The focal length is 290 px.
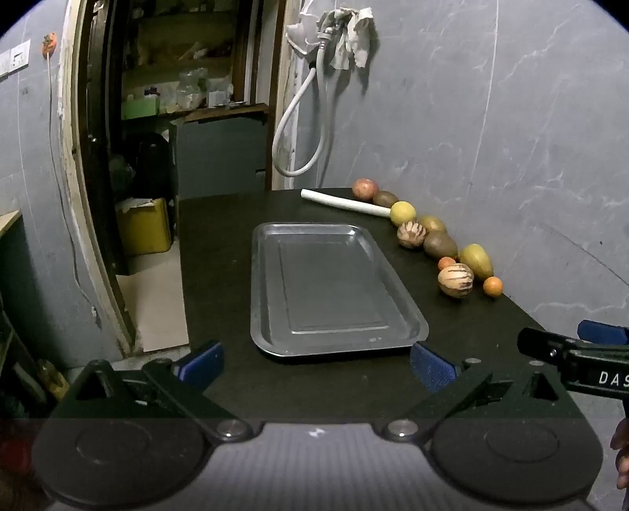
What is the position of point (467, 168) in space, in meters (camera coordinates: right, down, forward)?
(0.270, -0.191, 0.462)

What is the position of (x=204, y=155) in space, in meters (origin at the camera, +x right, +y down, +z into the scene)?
(-0.496, -0.510, 1.117)

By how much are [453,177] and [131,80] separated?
2.03 meters

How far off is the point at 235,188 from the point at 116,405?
1.32 meters

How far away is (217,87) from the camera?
163.5cm

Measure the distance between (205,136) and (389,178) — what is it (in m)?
0.84

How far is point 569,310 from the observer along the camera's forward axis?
321mm

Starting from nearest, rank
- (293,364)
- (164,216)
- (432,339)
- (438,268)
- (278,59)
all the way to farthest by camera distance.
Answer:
(293,364), (432,339), (438,268), (278,59), (164,216)

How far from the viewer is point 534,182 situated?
1.136 ft

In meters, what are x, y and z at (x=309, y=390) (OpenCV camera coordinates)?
(-0.009, 0.111, 0.264)

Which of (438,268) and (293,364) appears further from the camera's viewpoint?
(438,268)

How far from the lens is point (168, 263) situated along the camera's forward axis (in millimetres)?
1622

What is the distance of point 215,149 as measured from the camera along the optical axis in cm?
112.3

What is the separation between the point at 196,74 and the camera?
152.6cm

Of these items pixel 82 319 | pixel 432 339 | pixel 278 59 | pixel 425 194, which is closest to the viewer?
pixel 432 339

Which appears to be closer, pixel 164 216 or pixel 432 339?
pixel 432 339

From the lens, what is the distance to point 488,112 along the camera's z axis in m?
0.39

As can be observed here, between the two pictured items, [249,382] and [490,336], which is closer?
[249,382]

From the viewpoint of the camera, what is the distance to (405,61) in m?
0.51

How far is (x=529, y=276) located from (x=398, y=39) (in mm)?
583

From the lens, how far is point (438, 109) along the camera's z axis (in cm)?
47.9

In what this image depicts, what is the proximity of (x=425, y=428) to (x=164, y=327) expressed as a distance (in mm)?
1398

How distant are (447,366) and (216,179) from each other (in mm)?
1298
